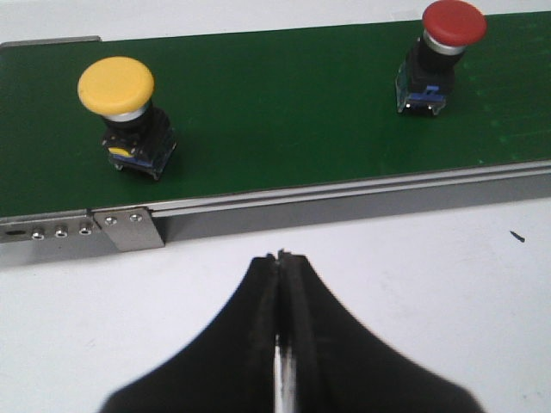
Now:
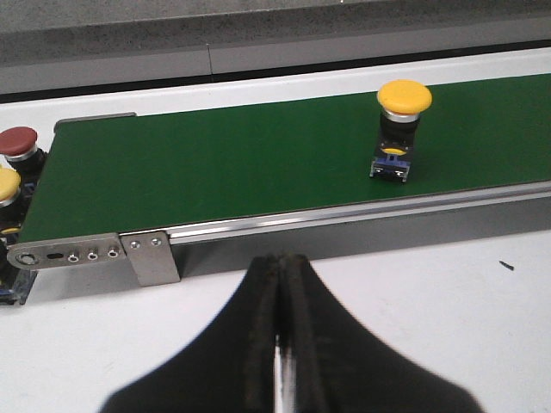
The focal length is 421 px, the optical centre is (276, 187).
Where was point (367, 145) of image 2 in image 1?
[384, 98]
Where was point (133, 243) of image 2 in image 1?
[109, 219]
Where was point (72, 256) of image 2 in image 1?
[37, 235]
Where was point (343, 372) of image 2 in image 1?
on the gripper
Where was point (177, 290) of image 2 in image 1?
[162, 257]
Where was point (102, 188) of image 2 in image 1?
[66, 144]
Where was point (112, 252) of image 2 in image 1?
[84, 230]
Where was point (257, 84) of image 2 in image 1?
out of view
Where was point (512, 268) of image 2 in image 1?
[523, 240]
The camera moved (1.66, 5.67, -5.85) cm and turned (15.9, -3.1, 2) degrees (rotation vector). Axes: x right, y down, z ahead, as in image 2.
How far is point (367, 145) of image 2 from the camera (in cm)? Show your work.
Match in image 1: (384, 98)
Lens distortion: small
Corrected for the turn = (384, 98) rotated by (-15.9, 3.1, -2) degrees = (405, 212)
Disparity in y = 212 − 145 = 67 px
Pixels from centre = 212 − 187 = 25 px
Depth = (focal length × move down − pixels from centre × move ahead) / disparity = (421 × 5.67 − 25 × (-5.85)) / 67 = (2387.07 − (-146.25)) / 67 = 2533.32 / 67 = 37.8 cm
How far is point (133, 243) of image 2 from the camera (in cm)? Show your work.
Match in image 1: (109, 219)
Lens distortion: small
Corrected for the turn = (109, 219) rotated by (-15.9, 3.1, -2) degrees = (129, 346)
Disparity in y = 346 − 243 = 103 px
Pixels from centre = 346 − 187 = 159 px
Depth = (focal length × move down − pixels from centre × move ahead) / disparity = (421 × 5.67 − 159 × (-5.85)) / 103 = (2387.07 − (-930.15)) / 103 = 3317.22 / 103 = 32.2 cm
